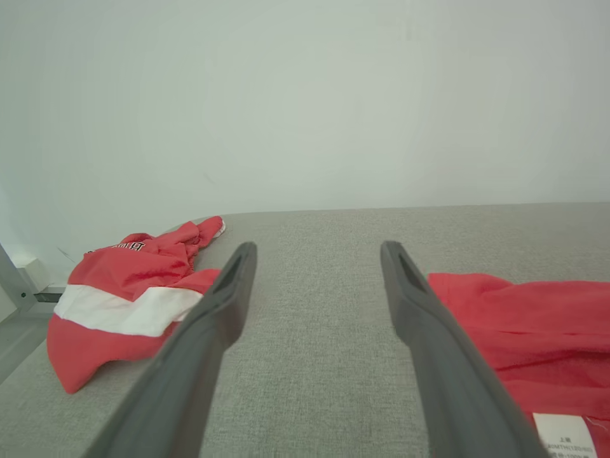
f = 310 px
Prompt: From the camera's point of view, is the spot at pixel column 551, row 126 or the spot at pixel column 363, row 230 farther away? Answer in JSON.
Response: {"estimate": "spot at pixel column 551, row 126"}

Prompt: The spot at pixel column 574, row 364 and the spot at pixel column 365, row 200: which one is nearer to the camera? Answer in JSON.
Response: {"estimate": "spot at pixel column 574, row 364"}

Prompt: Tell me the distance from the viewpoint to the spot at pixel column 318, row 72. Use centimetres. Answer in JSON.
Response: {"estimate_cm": 55.6}

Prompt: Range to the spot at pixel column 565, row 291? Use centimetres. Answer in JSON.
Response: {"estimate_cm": 23.2}

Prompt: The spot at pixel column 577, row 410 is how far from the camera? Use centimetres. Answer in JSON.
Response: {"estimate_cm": 16.7}

